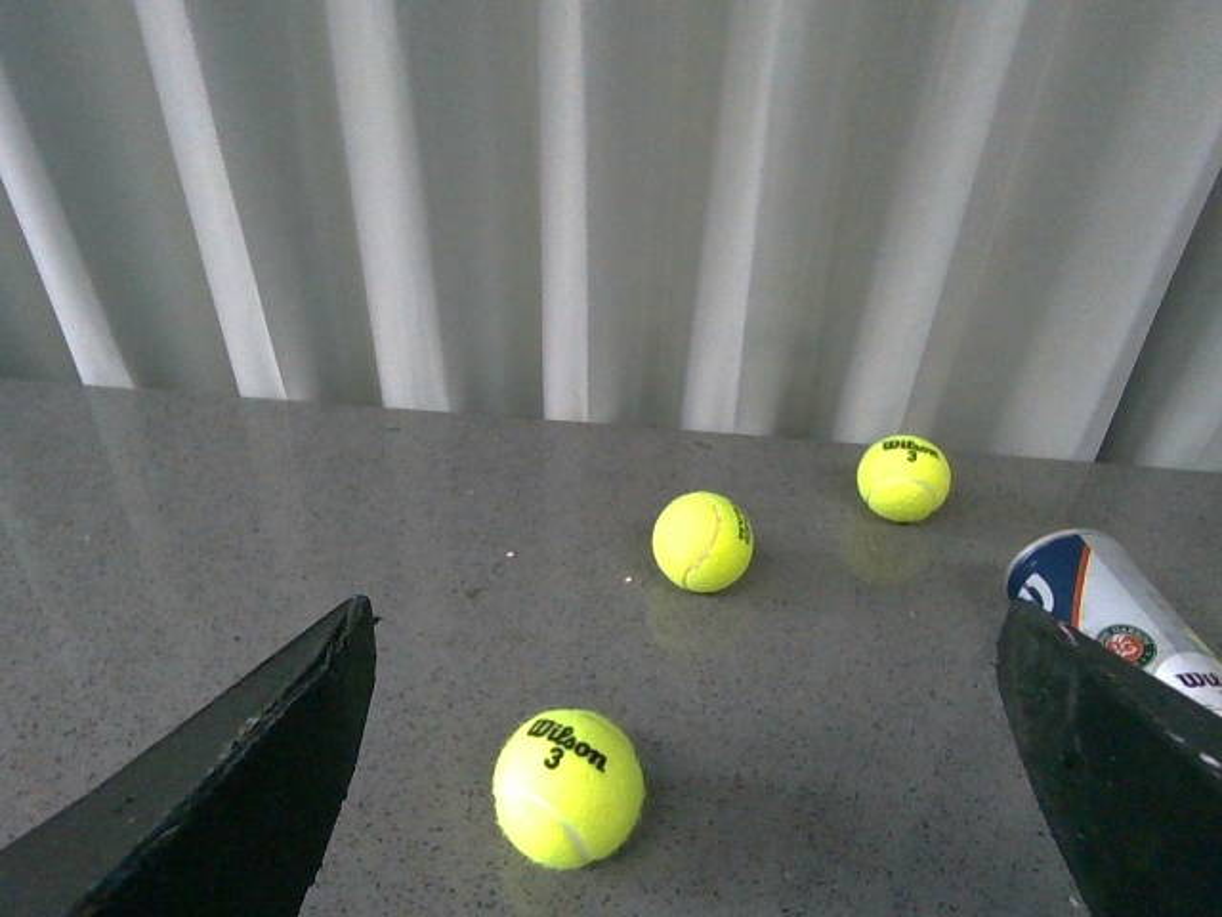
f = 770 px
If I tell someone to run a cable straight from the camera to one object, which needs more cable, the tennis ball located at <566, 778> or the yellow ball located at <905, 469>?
the yellow ball

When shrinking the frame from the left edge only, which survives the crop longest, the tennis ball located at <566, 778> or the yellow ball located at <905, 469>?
the yellow ball

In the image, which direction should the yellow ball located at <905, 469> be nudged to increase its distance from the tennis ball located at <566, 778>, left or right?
right

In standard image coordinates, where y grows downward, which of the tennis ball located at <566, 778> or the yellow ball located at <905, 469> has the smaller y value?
the yellow ball

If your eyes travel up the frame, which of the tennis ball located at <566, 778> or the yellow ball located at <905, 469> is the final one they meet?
the yellow ball

